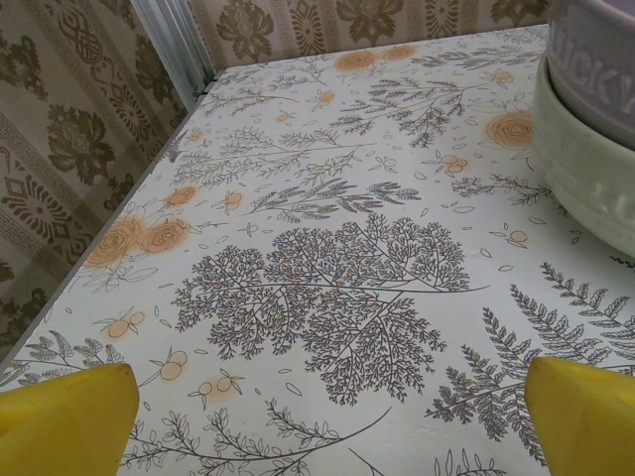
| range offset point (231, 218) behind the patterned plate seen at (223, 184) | not visible |
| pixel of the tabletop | (327, 248) |
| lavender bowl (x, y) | (595, 50) |
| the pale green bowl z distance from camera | 5 inches |
